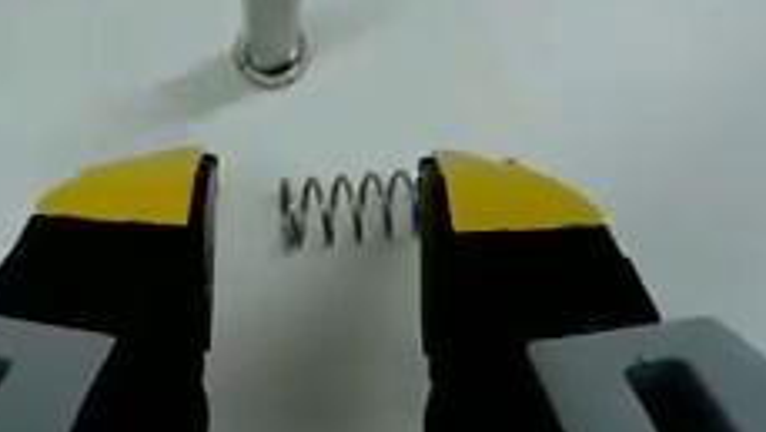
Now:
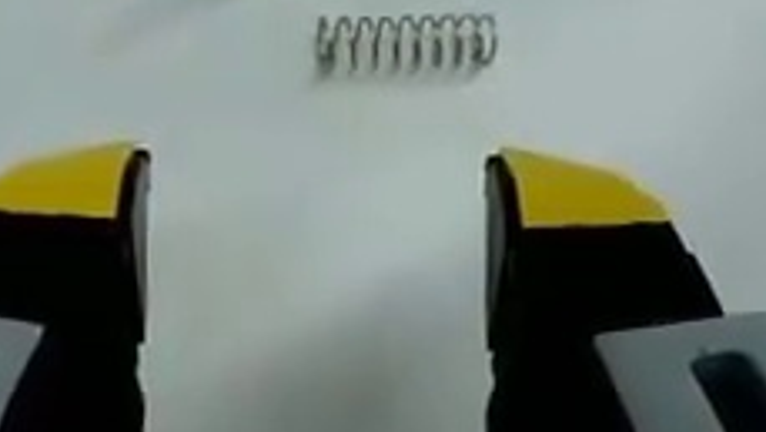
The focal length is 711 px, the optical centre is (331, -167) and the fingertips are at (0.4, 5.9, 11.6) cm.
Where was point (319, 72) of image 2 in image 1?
[289, 238]
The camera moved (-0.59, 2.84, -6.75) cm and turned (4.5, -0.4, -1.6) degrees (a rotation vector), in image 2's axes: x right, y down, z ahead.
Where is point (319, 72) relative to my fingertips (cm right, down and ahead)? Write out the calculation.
Match in image 1: (289, 238)
Lens distortion: too large to triangulate
Depth by eye ≈ 19.9 cm
Right of the camera ≈ -0.3 cm
Down from the camera ≈ 7.0 cm
Offset = (right, down, depth) - fingertips = (-0.3, 7.0, 19.9) - (0.4, 5.9, 11.6) = (-0.7, 1.1, 8.3) cm
Is that point where the fingertips would close? no
